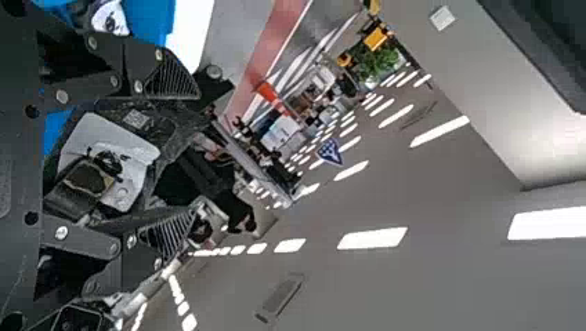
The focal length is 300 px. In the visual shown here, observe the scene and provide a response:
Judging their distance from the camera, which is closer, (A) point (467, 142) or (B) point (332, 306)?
(B) point (332, 306)

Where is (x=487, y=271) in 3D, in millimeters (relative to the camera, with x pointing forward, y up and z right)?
(2150, -778, 1407)

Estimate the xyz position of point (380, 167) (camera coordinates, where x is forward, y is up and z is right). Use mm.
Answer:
(5440, -59, 1589)

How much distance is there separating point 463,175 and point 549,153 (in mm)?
1240

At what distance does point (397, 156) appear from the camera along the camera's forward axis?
5323mm

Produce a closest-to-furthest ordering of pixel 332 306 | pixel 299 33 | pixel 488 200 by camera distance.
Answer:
pixel 488 200
pixel 332 306
pixel 299 33

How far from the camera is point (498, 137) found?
2.325 meters

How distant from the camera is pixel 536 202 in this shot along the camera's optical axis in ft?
7.539

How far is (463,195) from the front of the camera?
310.9 cm

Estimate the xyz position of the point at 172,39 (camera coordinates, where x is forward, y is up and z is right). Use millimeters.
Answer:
(601, 254, -245)

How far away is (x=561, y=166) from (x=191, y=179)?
4240 mm

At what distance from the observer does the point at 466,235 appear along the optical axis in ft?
8.570

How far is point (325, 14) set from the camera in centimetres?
468.4

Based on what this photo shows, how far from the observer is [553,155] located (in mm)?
2162

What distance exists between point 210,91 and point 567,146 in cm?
280.6

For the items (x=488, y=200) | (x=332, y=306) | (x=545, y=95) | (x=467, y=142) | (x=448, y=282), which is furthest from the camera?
(x=467, y=142)

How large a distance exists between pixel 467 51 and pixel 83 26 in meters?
2.358

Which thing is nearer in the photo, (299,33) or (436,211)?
(436,211)

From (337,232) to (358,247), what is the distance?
0.759 m

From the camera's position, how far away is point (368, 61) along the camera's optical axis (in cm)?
1106.8

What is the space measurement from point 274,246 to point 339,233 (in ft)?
6.251

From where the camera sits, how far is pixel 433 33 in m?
2.145

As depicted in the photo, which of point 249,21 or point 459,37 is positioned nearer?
point 459,37
